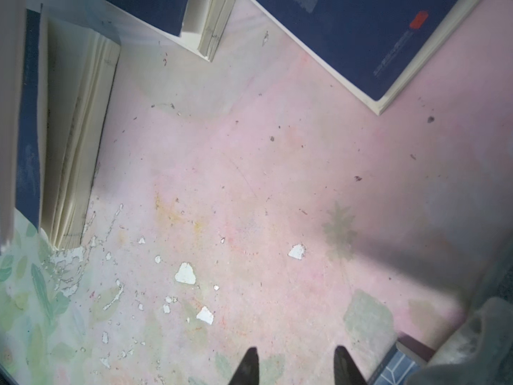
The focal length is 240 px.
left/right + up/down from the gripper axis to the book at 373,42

45 mm to the right, 109 mm up

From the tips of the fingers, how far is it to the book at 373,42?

149 mm

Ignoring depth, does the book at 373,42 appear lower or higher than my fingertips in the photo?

higher

